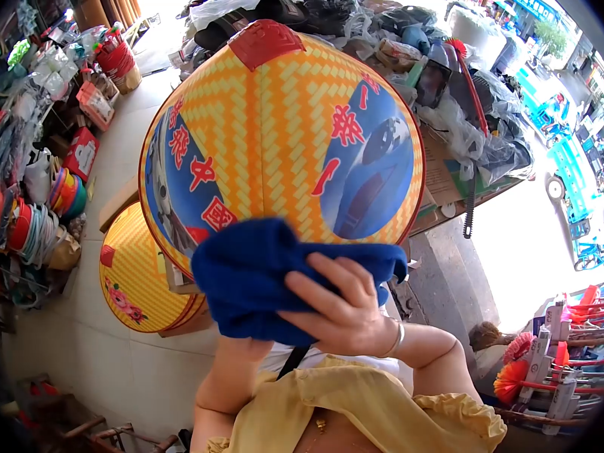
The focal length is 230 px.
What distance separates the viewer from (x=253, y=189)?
18.5 centimetres

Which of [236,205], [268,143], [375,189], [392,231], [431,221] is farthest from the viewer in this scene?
[431,221]

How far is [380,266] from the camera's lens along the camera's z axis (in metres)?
0.24

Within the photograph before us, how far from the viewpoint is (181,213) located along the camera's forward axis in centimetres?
21.4

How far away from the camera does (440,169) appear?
17.39 inches

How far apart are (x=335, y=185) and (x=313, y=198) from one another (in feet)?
0.08

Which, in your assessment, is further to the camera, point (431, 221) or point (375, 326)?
point (431, 221)

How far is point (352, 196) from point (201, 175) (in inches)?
5.43

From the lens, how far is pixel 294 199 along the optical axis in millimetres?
193

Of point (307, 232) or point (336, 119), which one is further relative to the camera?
point (307, 232)

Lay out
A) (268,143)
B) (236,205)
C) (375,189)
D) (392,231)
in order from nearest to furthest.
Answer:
(268,143)
(236,205)
(375,189)
(392,231)

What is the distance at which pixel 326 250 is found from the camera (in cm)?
21.8

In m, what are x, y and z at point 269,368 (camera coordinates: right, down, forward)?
(-0.072, 0.325, 0.453)

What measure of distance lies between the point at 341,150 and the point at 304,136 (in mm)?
36

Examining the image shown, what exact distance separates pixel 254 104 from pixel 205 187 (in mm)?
86

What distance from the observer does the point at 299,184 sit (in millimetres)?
187

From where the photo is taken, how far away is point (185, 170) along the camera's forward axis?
193mm

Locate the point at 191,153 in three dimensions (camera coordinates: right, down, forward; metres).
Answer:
(-0.100, -0.065, 0.185)

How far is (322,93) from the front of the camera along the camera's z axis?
0.16 metres

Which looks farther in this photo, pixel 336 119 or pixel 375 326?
pixel 375 326

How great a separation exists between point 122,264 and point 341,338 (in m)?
0.53

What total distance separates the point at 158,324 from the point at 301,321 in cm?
53.0

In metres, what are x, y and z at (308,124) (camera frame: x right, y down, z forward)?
(0.006, -0.079, 0.168)
